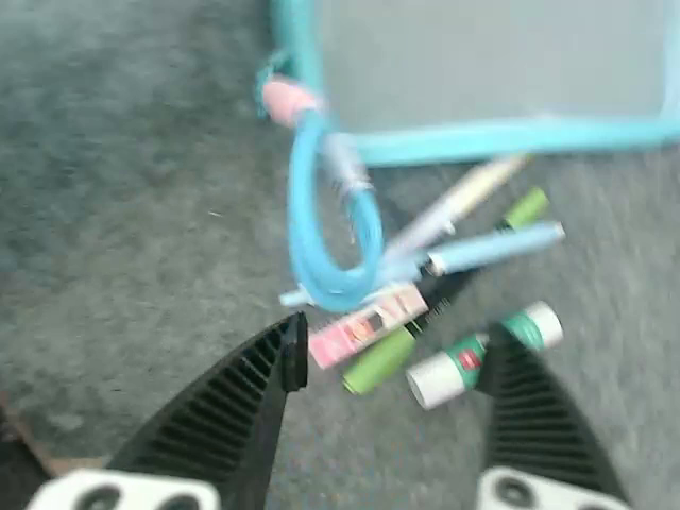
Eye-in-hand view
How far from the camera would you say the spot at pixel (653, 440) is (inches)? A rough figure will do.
11 in
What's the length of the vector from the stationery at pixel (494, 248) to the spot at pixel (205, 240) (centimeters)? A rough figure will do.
14 cm
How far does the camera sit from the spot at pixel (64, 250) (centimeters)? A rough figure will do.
21 cm
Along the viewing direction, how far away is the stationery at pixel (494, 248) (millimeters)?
234 mm
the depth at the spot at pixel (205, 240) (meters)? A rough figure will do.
0.22 m
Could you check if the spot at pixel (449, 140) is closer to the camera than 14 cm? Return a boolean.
False
